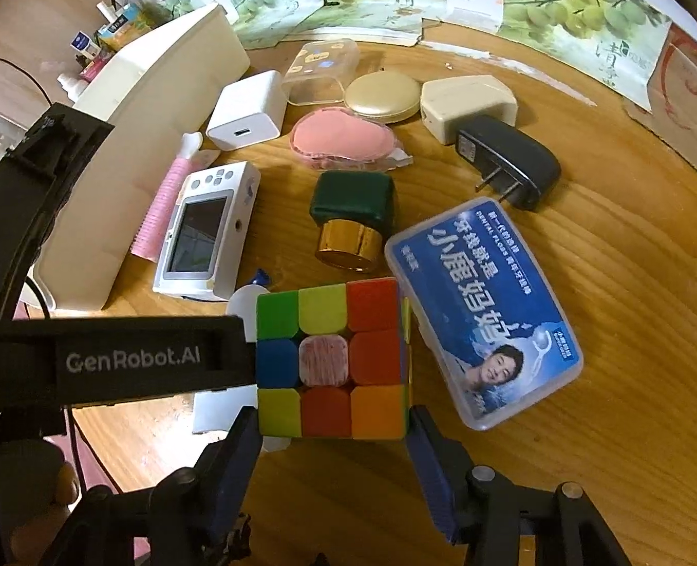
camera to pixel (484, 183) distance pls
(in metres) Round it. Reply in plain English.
Approximately 0.16 meters.
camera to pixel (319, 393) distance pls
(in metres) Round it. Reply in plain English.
Approximately 0.10 meters.
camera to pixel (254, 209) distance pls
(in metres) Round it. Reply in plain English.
Approximately 0.20 meters.
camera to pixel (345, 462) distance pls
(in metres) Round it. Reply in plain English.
Approximately 0.14 meters.
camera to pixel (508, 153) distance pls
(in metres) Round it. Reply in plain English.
Approximately 0.14 meters.
